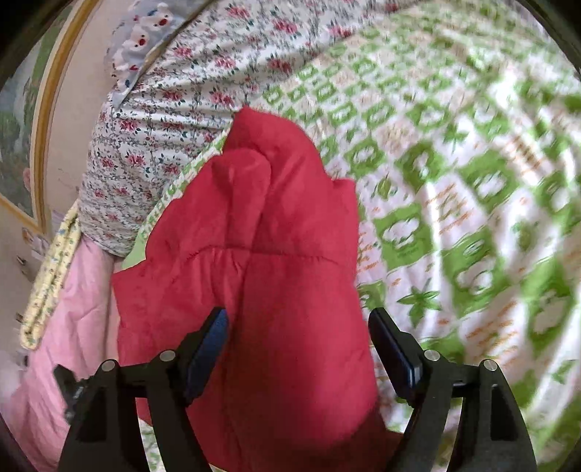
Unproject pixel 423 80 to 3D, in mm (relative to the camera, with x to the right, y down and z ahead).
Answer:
(153, -185, 185)

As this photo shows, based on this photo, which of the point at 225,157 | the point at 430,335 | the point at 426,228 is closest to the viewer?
the point at 430,335

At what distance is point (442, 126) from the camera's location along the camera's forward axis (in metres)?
0.147

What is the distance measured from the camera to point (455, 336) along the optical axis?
8.9 cm

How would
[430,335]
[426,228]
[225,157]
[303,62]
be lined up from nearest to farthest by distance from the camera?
[430,335]
[426,228]
[225,157]
[303,62]

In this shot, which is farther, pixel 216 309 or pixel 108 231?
pixel 108 231

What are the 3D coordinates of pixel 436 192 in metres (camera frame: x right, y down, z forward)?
(0.104, -0.033, 0.137)

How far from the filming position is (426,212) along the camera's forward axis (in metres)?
0.138

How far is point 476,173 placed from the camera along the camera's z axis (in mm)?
115

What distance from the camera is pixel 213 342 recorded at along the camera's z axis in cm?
8.8

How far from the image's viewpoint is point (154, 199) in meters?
0.598

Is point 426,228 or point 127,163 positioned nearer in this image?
point 426,228

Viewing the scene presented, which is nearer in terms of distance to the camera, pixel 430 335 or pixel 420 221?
pixel 430 335

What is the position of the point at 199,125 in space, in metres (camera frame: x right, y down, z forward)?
(-0.213, -0.262, 0.460)

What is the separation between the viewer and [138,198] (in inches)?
23.28

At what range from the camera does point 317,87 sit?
0.333 metres

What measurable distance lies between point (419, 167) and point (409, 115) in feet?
0.234

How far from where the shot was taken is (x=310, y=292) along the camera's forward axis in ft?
0.338

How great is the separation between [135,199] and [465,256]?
2.551 feet

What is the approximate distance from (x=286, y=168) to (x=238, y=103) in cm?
40.8

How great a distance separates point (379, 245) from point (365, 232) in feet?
0.064

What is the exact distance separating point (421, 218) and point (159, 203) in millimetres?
678

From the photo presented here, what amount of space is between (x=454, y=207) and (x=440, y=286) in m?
0.054
